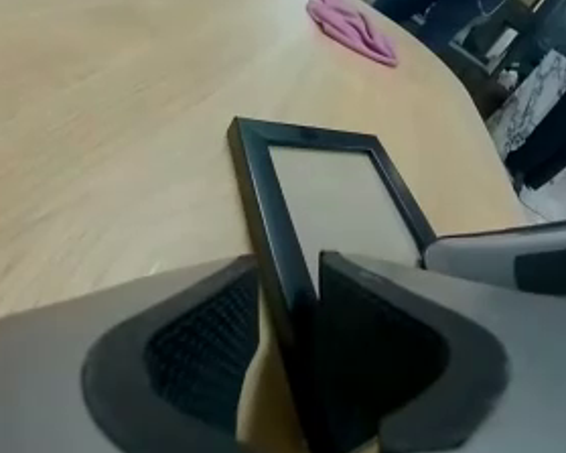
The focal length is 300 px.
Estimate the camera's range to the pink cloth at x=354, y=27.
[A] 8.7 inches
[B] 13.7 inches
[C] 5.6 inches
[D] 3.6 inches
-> B
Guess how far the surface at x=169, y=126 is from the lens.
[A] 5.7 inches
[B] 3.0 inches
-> A
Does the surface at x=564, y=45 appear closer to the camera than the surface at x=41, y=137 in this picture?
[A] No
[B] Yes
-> A
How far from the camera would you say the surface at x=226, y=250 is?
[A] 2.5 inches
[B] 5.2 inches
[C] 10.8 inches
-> B
